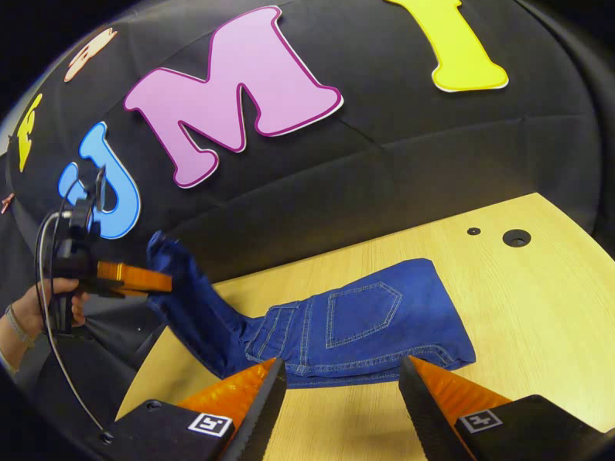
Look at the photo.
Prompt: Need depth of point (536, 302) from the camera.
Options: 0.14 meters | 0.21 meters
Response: 0.21 meters

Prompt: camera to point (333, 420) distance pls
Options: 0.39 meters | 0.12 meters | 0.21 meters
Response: 0.21 meters

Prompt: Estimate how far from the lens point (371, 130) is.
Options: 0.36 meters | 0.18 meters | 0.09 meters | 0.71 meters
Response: 0.36 meters

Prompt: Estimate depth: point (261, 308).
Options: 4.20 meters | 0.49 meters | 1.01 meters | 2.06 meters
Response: 0.49 meters

